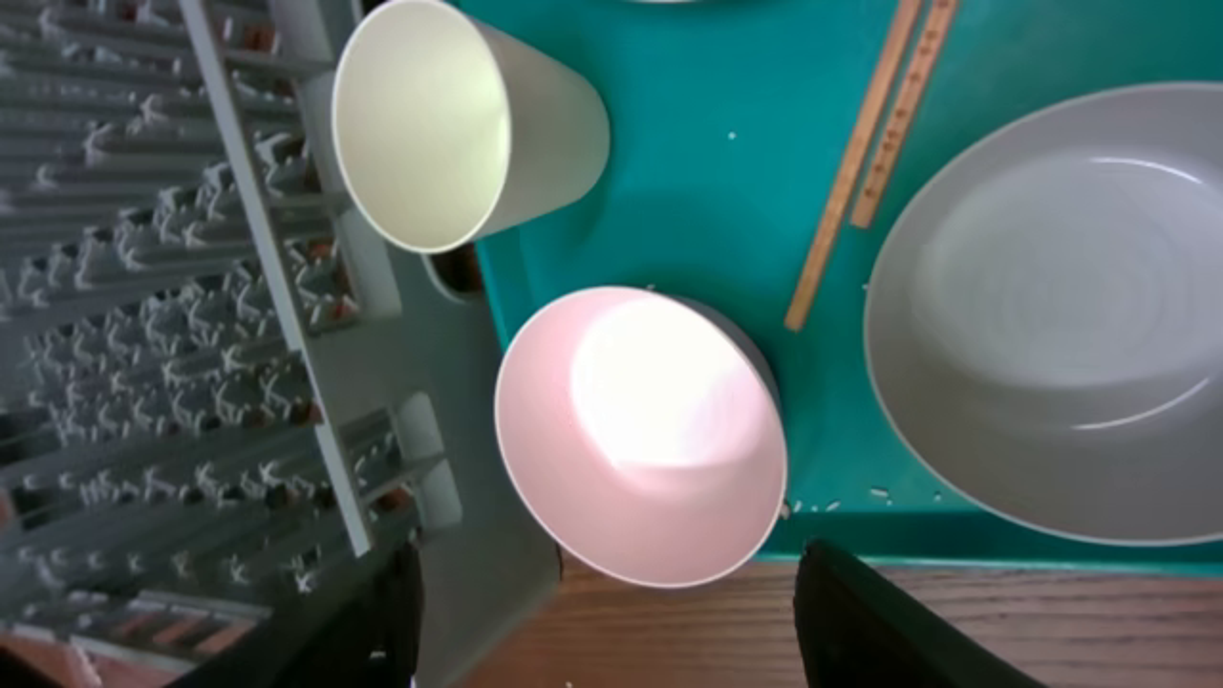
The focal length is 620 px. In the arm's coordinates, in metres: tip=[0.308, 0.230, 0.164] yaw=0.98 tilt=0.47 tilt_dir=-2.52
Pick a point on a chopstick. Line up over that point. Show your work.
Chopstick: at (843, 188)
Going straight down, the gripper lands at: (793, 327)
Offset right in the picture ~ 0.013 m
Offset up in the picture ~ 0.053 m
Picture right, in the arm's axes = (cos(yaw), sin(yaw)) = (cos(0.98), sin(0.98)) = (0.557, 0.830)
Picture up, in the arm's axes = (-sin(yaw), cos(yaw)) = (-0.830, 0.557)
Move = offset right * picture right + offset up * picture up = 0.013 * (0.557, 0.830) + 0.053 * (-0.830, 0.557) = (-0.037, 0.040) m
New position = tip + move = (0.308, 0.230) + (-0.037, 0.040) = (0.271, 0.270) m
Length of the move = sqrt((-0.037)**2 + 0.040**2) = 0.054 m
Already lined up (within 0.02 m)? 0.054 >= 0.02, so no
